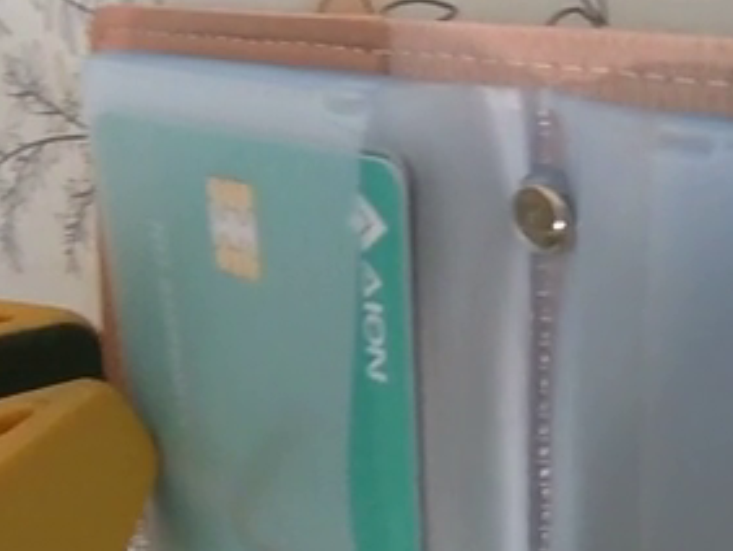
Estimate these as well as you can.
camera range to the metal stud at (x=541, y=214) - 4in
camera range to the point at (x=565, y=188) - 4in
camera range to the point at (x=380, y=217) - 4in
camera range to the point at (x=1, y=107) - 7in
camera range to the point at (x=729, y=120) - 3in
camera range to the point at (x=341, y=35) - 5in
